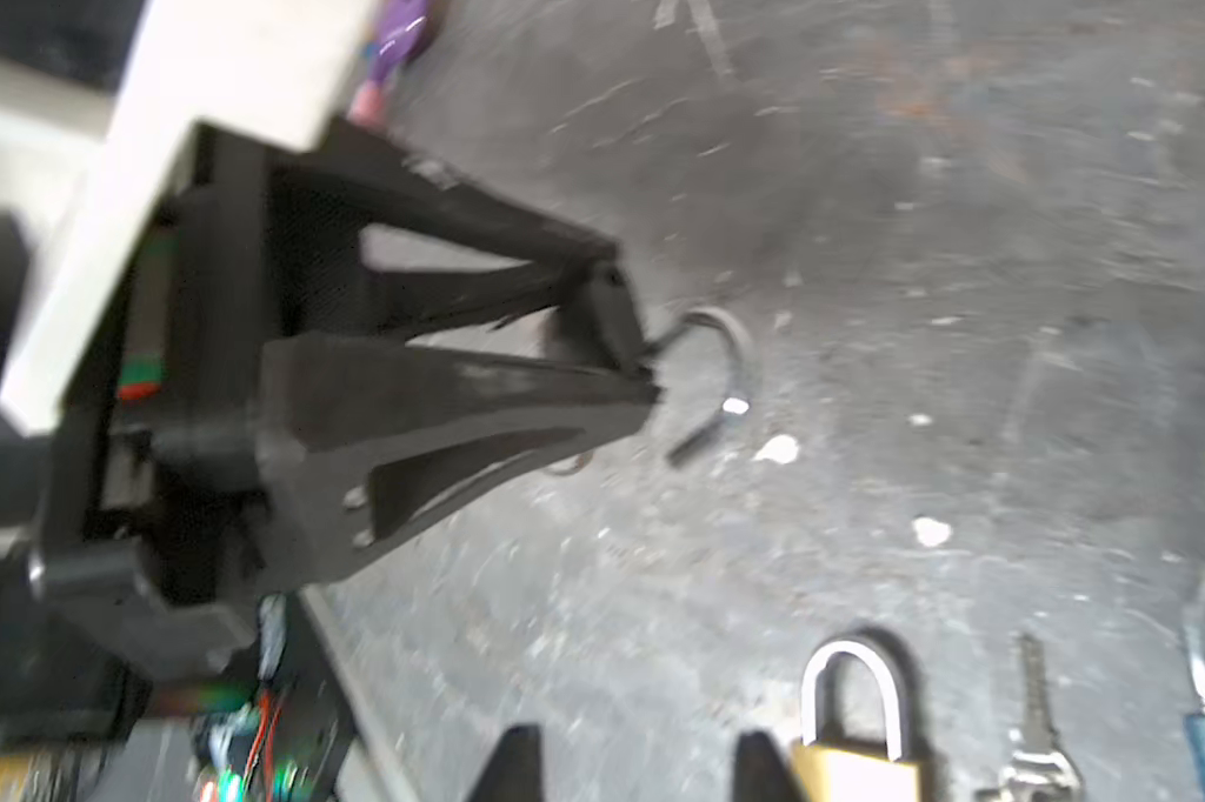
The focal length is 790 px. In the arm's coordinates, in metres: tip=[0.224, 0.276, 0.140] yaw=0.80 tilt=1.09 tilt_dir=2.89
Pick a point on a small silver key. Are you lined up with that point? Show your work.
Small silver key: pixel (1036, 790)
Spot straight below the gripper: (1016, 720)
Offset right in the image ~ 0.002 m
Offset up in the image ~ -0.013 m
Image right, in the arm's axes = (cos(yaw), sin(yaw)) = (cos(0.80), sin(0.80)) = (0.697, 0.717)
Image up, in the arm's axes = (-sin(yaw), cos(yaw)) = (-0.717, 0.697)
Move = offset right * image right + offset up * image up = 0.002 * (0.697, 0.717) + (-0.013) * (-0.717, 0.697) = (0.011, -0.008) m
Target = tip + move = (0.224, 0.276) + (0.011, -0.008) = (0.235, 0.268) m
Distance to move = sqrt(0.011**2 + (-0.008)**2) = 0.014 m
Lined up (within 0.02 m)? 0.014 < 0.02, so yes
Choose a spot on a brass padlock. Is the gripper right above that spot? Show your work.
Brass padlock: pixel (864, 790)
Spot straight below the gripper: (1016, 720)
Offset right in the image ~ -0.036 m
Offset up in the image ~ -0.015 m
Image right, in the arm's axes = (cos(yaw), sin(yaw)) = (cos(0.80), sin(0.80)) = (0.697, 0.717)
Image up, in the arm's axes = (-sin(yaw), cos(yaw)) = (-0.717, 0.697)
Move = offset right * image right + offset up * image up = -0.036 * (0.697, 0.717) + (-0.015) * (-0.717, 0.697) = (-0.014, -0.036) m
Target = tip + move = (0.224, 0.276) + (-0.014, -0.036) = (0.210, 0.240) m
Distance to move = sqrt((-0.014)**2 + (-0.036)**2) = 0.039 m
Lined up (within 0.02 m)? 0.039 >= 0.02, so no
